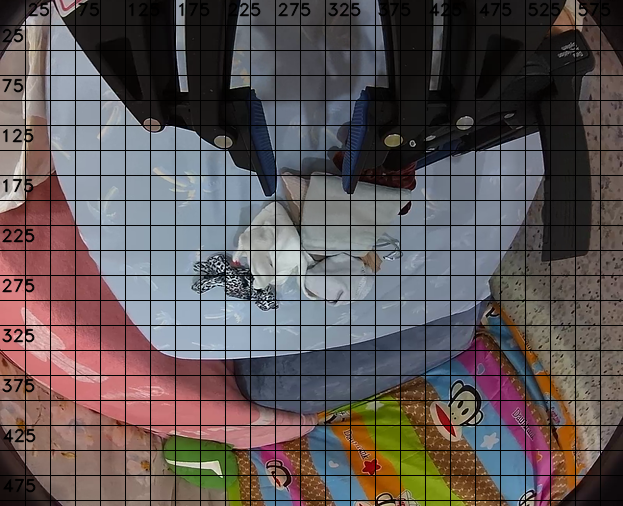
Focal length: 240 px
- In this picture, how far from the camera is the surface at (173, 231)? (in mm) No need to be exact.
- 198 mm
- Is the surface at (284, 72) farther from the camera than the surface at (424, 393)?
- No
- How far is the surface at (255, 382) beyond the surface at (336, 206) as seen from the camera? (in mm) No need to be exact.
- 417 mm
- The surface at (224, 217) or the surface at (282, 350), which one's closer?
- The surface at (224, 217)
